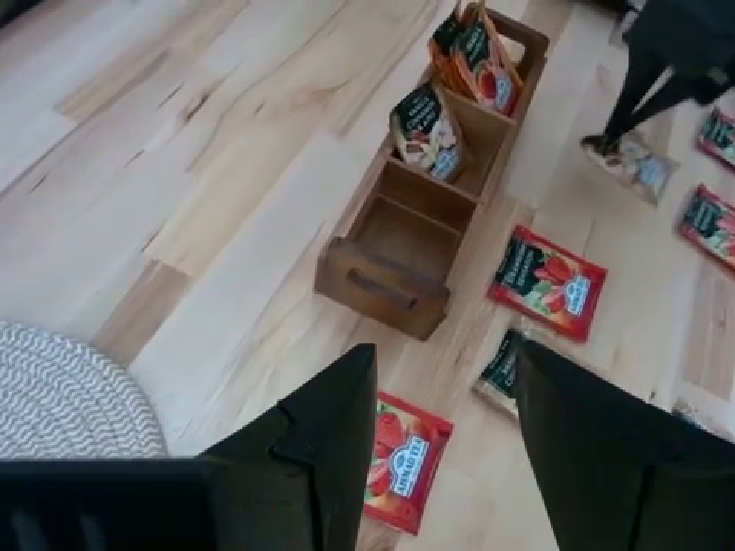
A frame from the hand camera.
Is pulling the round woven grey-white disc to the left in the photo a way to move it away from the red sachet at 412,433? yes
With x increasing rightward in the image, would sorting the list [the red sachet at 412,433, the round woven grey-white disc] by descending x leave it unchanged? yes
